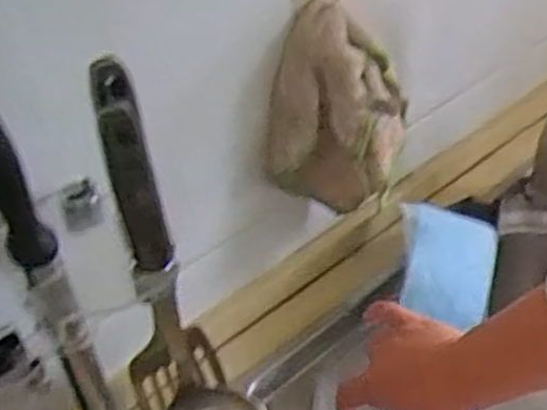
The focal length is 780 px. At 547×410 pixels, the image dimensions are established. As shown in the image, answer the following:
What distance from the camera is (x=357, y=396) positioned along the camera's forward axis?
0.596 m

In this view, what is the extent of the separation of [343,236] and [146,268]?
1.225ft

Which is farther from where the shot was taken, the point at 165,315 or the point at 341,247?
the point at 341,247

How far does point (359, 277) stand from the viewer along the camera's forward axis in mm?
808

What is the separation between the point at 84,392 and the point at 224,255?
8.57 inches

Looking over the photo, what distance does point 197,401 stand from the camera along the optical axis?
0.576 meters

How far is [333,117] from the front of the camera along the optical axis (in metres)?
0.643

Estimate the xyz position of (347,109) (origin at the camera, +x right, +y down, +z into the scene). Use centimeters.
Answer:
(6.1, -7.8, 63.9)

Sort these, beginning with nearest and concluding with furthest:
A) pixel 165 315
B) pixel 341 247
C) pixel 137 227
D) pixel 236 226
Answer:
1. pixel 137 227
2. pixel 165 315
3. pixel 236 226
4. pixel 341 247

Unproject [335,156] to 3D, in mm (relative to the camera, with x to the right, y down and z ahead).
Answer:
(54, -42, 676)

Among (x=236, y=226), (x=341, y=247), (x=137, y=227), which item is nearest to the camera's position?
(x=137, y=227)

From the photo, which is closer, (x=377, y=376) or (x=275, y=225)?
(x=377, y=376)

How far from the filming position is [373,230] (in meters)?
0.830

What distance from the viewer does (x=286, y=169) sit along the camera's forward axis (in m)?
0.668

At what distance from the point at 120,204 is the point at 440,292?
0.344 meters

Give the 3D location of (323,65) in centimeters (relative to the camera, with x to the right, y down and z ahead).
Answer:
(4.0, -11.0, 61.8)

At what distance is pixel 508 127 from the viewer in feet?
3.057

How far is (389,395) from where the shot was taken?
572 millimetres

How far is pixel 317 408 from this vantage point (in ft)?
2.470

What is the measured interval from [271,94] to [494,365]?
10.66 inches

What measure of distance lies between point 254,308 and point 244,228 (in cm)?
7.8

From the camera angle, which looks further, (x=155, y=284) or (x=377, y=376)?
(x=377, y=376)

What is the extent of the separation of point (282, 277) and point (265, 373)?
11.1 cm
